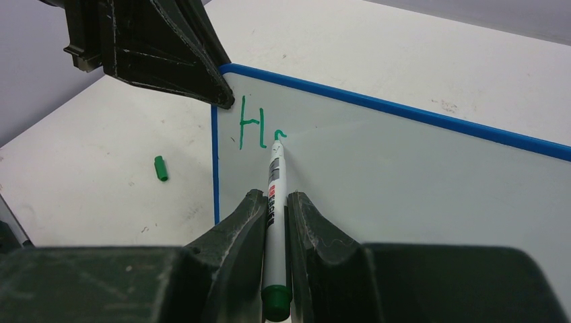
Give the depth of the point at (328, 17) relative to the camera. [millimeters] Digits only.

584

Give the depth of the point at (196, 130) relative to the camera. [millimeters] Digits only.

466

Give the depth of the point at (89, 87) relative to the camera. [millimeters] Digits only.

584

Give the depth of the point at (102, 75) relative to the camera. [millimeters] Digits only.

617

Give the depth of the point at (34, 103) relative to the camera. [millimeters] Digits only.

545

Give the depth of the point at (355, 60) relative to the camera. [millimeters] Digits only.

500

